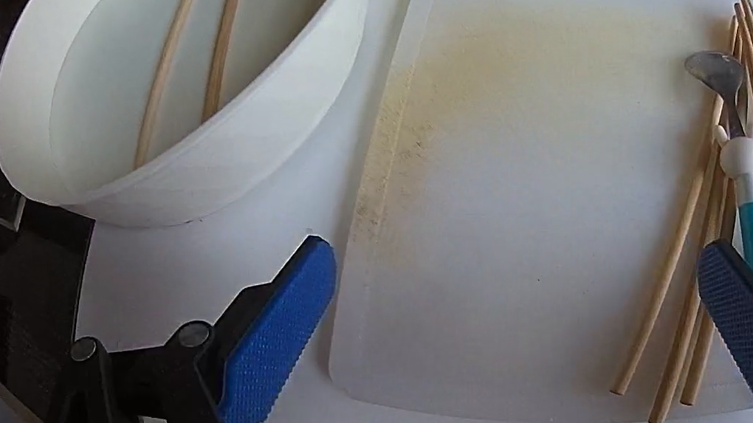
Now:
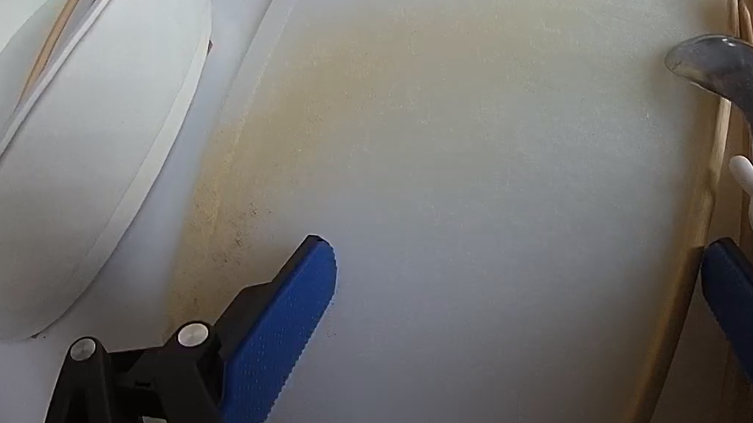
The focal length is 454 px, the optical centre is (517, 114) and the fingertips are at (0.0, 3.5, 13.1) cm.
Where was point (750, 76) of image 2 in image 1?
[734, 82]
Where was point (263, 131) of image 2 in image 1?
[429, 78]
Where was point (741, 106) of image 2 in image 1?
[726, 100]
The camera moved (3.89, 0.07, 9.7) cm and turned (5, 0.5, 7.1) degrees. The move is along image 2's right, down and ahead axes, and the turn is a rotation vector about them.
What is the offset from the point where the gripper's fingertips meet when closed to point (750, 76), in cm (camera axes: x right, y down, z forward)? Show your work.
Same point in image 1: (734, 82)
Lens distortion: too large to triangulate
Depth by eye ≈ 13.0 cm
Right of the camera ≈ 7.4 cm
Down from the camera ≈ -1.2 cm
Offset = (right, down, depth) - fingertips = (7.4, -1.2, 13.0) - (0.0, 3.5, 13.1) = (7.4, -4.7, -0.1) cm
Between the fingers? no
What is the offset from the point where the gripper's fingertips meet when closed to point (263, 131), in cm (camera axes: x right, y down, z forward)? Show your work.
Same point in image 1: (429, 78)
Lens distortion: too large to triangulate
Depth by eye ≈ 14.0 cm
Right of the camera ≈ -8.9 cm
Down from the camera ≈ 0.6 cm
Offset = (right, down, depth) - fingertips = (-8.9, 0.6, 14.0) - (0.0, 3.5, 13.1) = (-8.9, -2.9, 0.9) cm
Between the fingers? no
